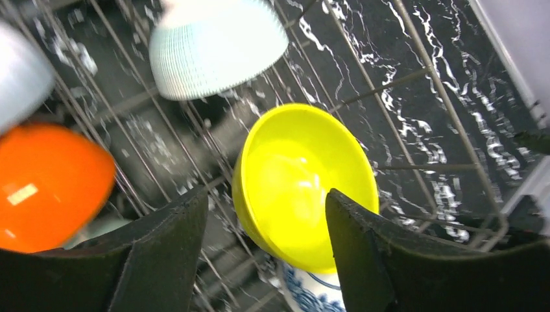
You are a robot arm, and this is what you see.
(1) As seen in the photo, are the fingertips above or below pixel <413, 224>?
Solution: above
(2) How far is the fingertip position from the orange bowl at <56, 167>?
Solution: ~140 mm
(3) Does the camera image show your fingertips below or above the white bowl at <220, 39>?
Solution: below
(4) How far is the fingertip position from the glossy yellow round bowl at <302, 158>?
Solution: ~86 mm
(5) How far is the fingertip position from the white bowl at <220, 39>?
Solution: ~103 mm
